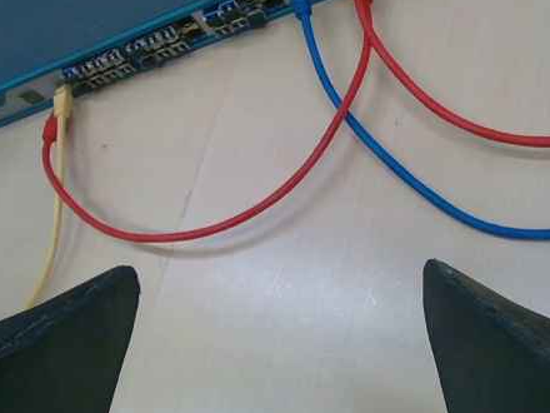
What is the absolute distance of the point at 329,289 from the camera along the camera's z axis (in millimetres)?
301

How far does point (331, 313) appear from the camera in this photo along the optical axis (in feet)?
0.968

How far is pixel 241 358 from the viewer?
0.309 metres

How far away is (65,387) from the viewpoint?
104 millimetres

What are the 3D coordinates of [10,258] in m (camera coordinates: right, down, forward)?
(-0.220, 0.043, 0.419)

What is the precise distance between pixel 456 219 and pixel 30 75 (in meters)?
0.356

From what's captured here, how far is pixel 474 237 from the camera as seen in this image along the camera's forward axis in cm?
27.7

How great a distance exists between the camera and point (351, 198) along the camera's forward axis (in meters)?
0.314

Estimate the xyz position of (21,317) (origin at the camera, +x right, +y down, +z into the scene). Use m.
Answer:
(-0.052, 0.023, 0.102)

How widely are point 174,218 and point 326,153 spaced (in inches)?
4.79

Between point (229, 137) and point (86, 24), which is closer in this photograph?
point (229, 137)

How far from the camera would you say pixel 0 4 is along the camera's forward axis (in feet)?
1.538

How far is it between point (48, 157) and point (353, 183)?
0.833 ft

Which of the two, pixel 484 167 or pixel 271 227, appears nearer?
pixel 484 167

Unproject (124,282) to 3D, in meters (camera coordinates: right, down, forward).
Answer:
(-0.042, 0.021, 0.139)

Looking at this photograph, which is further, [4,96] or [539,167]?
[4,96]

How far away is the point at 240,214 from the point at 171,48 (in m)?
0.167

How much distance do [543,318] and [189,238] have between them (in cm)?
26.8

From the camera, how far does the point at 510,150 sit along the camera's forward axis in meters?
0.283

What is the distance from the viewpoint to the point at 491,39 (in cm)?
31.1

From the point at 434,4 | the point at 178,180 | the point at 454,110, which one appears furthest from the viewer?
the point at 178,180

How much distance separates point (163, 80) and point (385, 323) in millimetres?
269

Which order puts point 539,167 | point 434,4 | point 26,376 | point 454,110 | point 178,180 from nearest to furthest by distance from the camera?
point 26,376 → point 539,167 → point 454,110 → point 434,4 → point 178,180
